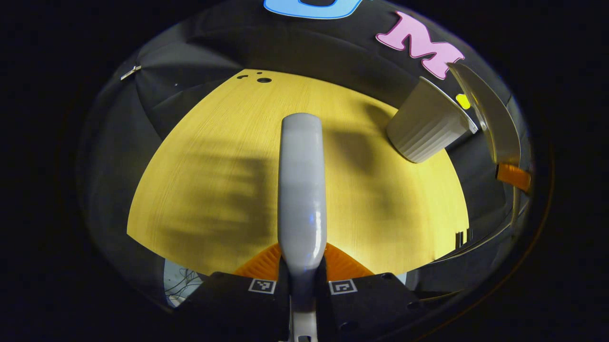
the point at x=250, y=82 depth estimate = 40.3 centimeters
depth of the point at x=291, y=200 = 10.7 centimeters
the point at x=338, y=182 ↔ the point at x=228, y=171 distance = 19.9 centimeters
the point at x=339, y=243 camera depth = 21.9 centimeters
